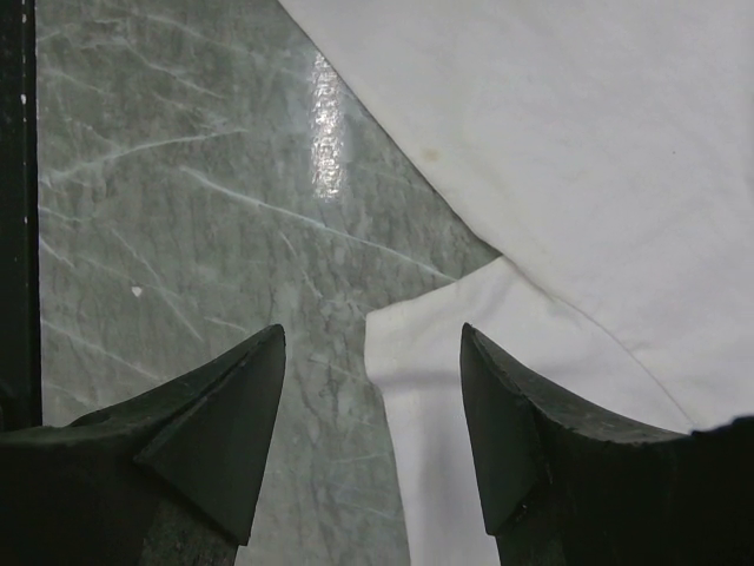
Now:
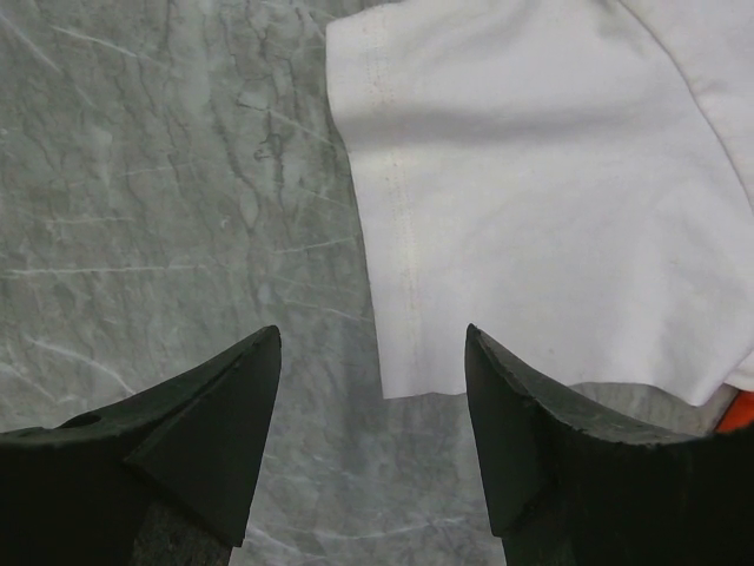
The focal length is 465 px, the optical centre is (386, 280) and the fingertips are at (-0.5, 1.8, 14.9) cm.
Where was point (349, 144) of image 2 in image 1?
[381, 387]
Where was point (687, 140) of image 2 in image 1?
[631, 381]
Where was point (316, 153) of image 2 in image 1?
[360, 392]
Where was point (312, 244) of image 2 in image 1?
[358, 457]
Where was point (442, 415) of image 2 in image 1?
out of view
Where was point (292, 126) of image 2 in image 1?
[345, 374]
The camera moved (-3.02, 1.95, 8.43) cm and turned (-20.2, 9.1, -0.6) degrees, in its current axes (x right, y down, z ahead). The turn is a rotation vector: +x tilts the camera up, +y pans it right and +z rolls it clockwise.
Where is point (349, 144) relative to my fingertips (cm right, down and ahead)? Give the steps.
In image 1: (381, 387)
Lens distortion: small
Without the rotation = (381, 387) rotated by (20.2, -9.1, 0.6) degrees = (306, 220)
Shift in y = 220 - 144 = 76 px
Pixels from centre = 220 - 280 = -60 px
Depth = (focal length · move down - pixels from centre · move ahead) / shift = (465 · 1.95 - (-60) · 8.43) / 76 = (906.75 - (-505.8)) / 76 = 1412.55 / 76 = 18.6 cm
Right of the camera = (x - centre x) · depth / focal length = (349 - 386) · 18.6 / 465 = -1.5 cm
Down from the camera = (y - centre y) · depth / focal length = (144 - 280) · 18.6 / 465 = -5.4 cm
From the fingertips = (right, down, depth) - fingertips = (-1.5, -5.4, 18.6) - (-0.5, 1.8, 14.9) = (-1.0, -7.2, 3.7) cm
Would closing now pinch that exact spot? no
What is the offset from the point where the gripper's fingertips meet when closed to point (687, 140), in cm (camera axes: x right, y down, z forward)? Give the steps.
In image 1: (631, 381)
Lens distortion: small
Without the rotation = (631, 381) rotated by (20.2, -9.1, 0.6) degrees = (540, 216)
Shift in x = 540 - 687 = -147 px
Pixels from centre = 540 - 386 = 154 px
Depth = (focal length · move right - pixels from centre · move ahead) / shift = (465 · (-3.02) - 154 · 8.43) / (-147) = (-1404.3 - 1298.22) / (-147) = -2702.52 / (-147) = 18.4 cm
Right of the camera ≈ 12.1 cm
Down from the camera ≈ -5.6 cm
From the fingertips = (right, down, depth) - fingertips = (12.1, -5.6, 18.4) - (-0.5, 1.8, 14.9) = (12.6, -7.4, 3.5) cm
Would closing now pinch that exact spot? no
